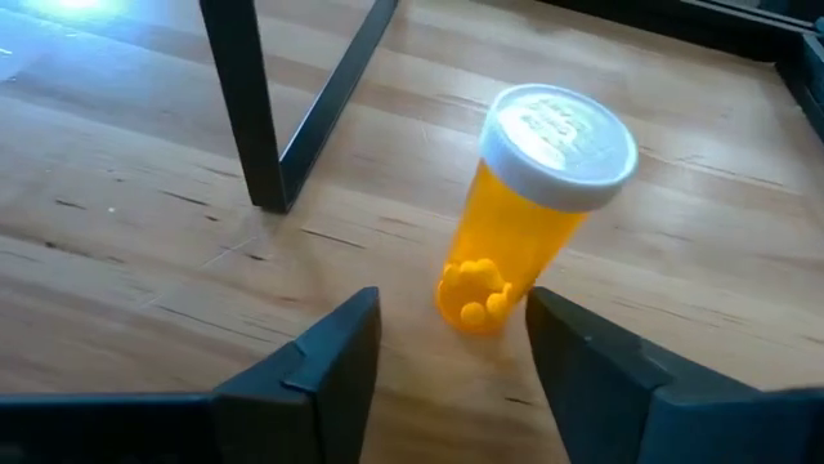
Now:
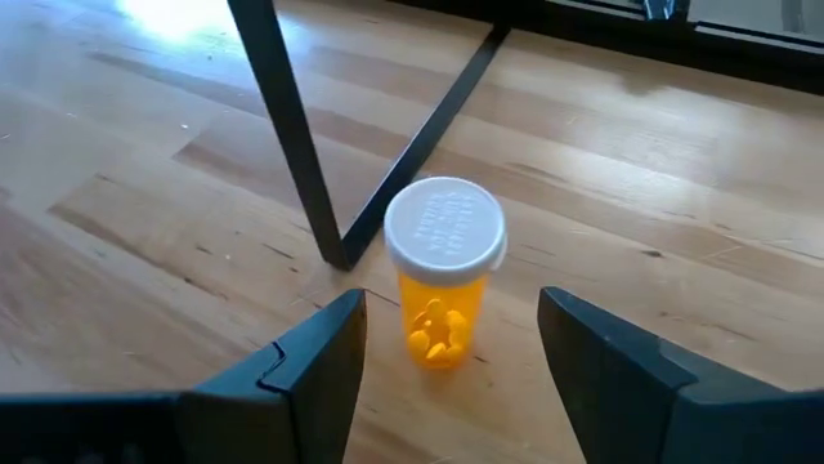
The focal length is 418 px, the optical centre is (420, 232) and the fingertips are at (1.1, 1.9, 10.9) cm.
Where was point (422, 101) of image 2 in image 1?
[336, 32]
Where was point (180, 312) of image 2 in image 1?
[49, 287]
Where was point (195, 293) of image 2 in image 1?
[67, 260]
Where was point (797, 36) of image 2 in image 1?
out of view
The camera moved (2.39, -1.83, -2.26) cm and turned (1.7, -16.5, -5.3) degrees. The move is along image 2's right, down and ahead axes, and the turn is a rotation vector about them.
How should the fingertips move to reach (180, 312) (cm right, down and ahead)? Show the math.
In image 1: (49, 287)
Lens distortion: small
Without the rotation = (49, 287) rotated by (-1.7, 16.5, 5.3) degrees = (220, 265)
Disparity in y = 265 - 312 = -47 px
Pixels from centre = 265 - 232 = 33 px
Depth = (focal length · move down - pixels from centre · move ahead) / disparity = (418 · (-1.83) - 33 · (-2.26)) / (-47) = (-764.94 - (-74.58)) / (-47) = -690.36 / (-47) = 14.7 cm
Right of the camera = (x - centre x) · depth / focal length = (180 - 420) · 14.7 / 418 = -8.4 cm
Down from the camera = (y - centre y) · depth / focal length = (312 - 232) · 14.7 / 418 = 2.8 cm
Offset = (right, down, depth) - fingertips = (-8.4, 2.8, 14.7) - (1.1, 1.9, 10.9) = (-9.5, 0.9, 3.8) cm
Would the fingertips close on that exact spot? no
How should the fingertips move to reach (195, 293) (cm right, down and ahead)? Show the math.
In image 1: (67, 260)
Lens distortion: small
Without the rotation = (67, 260) rotated by (-1.7, 16.5, 5.3) degrees = (235, 244)
Disparity in y = 244 - 293 = -49 px
Pixels from centre = 244 - 232 = 12 px
Depth = (focal length · move down - pixels from centre · move ahead) / disparity = (418 · (-1.83) - 12 · (-2.26)) / (-49) = (-764.94 - (-27.12)) / (-49) = -737.82 / (-49) = 15.1 cm
Right of the camera = (x - centre x) · depth / focal length = (195 - 420) · 15.1 / 418 = -8.1 cm
Down from the camera = (y - centre y) · depth / focal length = (293 - 232) · 15.1 / 418 = 2.2 cm
Offset = (right, down, depth) - fingertips = (-8.1, 2.2, 15.1) - (1.1, 1.9, 10.9) = (-9.2, 0.3, 4.2) cm
Would the fingertips close on that exact spot? no
